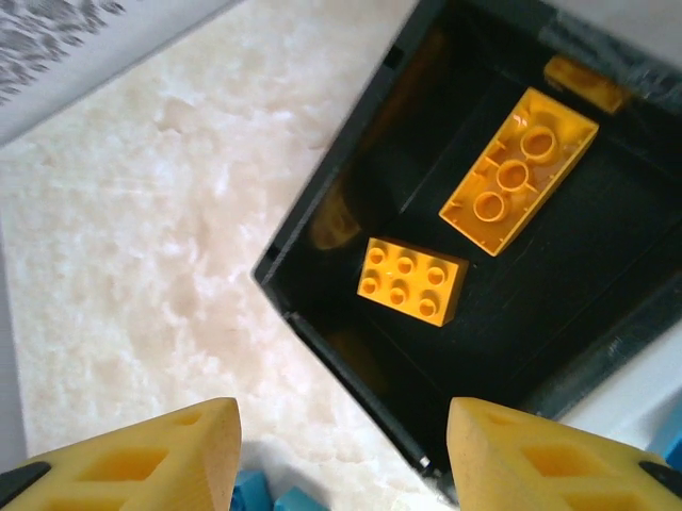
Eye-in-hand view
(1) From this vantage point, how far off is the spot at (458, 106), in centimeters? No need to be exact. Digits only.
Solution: 19
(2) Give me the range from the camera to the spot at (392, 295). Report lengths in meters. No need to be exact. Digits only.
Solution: 0.21
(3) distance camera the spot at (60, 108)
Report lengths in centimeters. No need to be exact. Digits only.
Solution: 43
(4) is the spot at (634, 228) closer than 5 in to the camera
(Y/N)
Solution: N
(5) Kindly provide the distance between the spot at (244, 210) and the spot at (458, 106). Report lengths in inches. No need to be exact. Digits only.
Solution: 6
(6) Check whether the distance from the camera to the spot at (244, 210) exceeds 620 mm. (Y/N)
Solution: N
